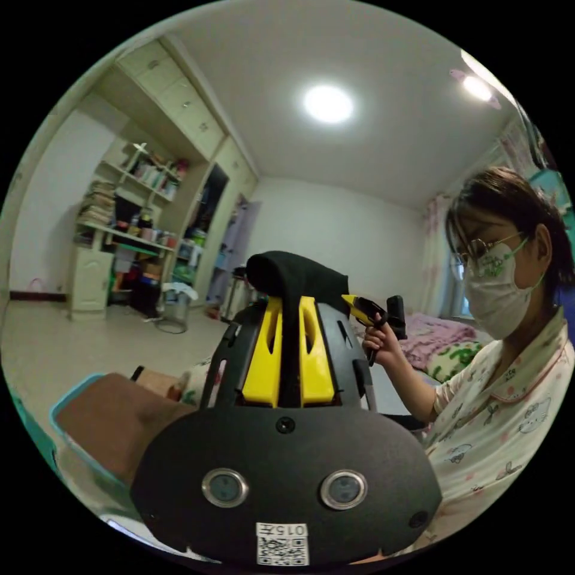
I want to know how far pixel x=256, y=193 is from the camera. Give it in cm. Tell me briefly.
Looking through the camera, pixel x=256, y=193 is about 441.7 cm away.
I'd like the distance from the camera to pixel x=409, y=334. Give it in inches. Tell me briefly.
In camera coordinates, pixel x=409, y=334 has a depth of 81.0 in.
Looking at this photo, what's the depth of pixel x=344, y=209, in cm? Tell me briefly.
Along the camera's viewing axis, pixel x=344, y=209 is 410.6 cm out.
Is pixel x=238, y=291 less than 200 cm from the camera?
no
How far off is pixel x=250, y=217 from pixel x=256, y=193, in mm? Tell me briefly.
In the real scene, pixel x=256, y=193 and pixel x=250, y=217 are separated by 859 mm, point to point.
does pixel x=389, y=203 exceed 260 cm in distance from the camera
yes
